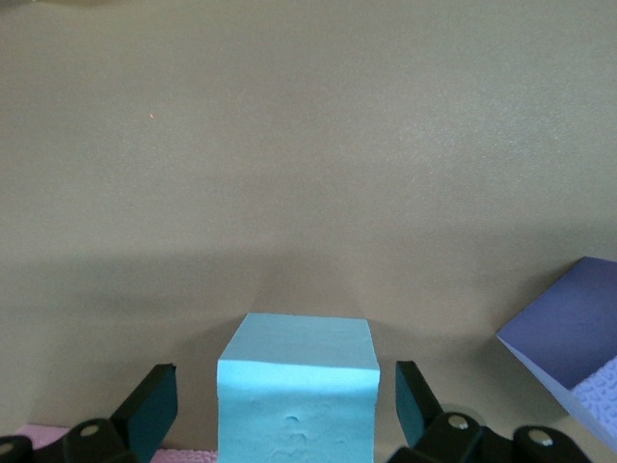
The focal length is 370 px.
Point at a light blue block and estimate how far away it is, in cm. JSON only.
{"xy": [299, 376], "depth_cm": 13.3}
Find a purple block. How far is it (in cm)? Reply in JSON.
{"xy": [562, 337], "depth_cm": 15.5}
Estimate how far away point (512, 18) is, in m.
0.18
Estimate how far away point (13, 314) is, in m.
0.20
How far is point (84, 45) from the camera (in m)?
0.19
